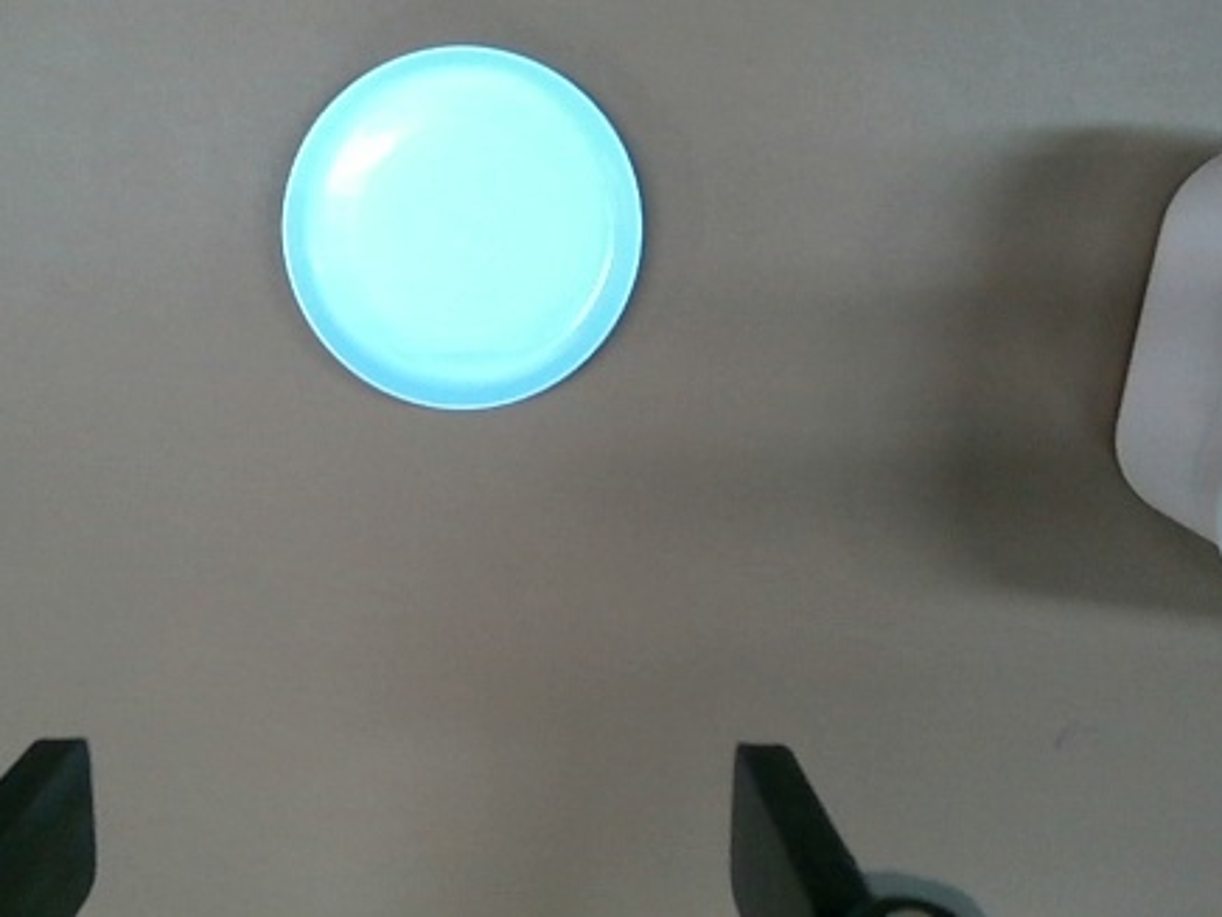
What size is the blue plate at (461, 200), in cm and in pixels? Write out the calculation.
True size: about 18.5 cm
Edge pixels: (462, 46), (462, 408)
Size in the image = 408 - 46 = 362 px
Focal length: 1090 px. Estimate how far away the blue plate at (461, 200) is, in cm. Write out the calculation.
Distance from the camera = focal length * true size / size in the image = 1090 * 18.5 / 362 = 55.7 cm
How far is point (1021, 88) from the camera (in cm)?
55.7
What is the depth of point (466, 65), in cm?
54.9
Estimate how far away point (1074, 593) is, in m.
0.603
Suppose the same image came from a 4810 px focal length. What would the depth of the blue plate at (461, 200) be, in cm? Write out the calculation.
Distance from the camera = focal length * true size / size in the image = 4810 * 18.5 / 362 = 245.8 cm
